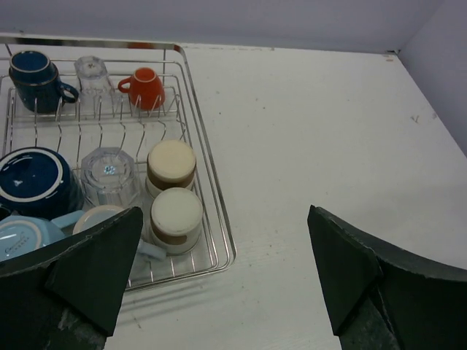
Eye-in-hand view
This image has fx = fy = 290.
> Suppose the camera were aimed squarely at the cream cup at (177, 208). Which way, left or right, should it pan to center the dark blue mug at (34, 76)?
Left.
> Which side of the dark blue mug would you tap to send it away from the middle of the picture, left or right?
Right.
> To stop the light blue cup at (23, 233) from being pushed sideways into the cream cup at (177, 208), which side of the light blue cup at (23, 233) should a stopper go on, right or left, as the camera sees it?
Right.
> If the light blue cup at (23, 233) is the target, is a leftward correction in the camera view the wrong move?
No.
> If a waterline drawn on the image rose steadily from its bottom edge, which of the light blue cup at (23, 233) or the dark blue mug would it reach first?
The light blue cup.
